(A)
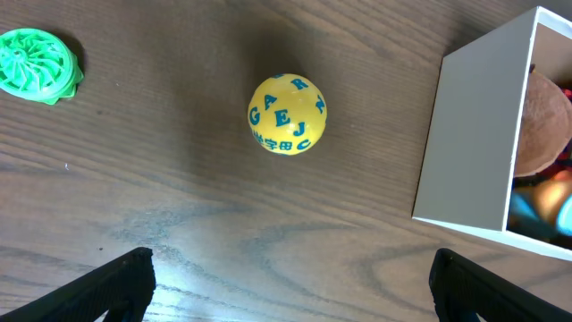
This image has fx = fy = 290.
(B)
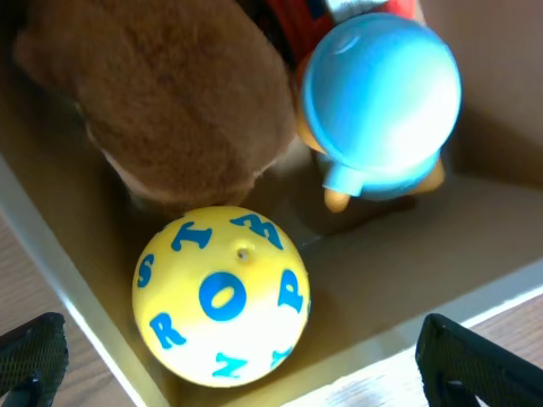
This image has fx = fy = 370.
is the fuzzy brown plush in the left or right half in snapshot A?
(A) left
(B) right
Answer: (B)
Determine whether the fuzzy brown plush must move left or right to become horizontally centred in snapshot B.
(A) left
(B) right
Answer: (B)
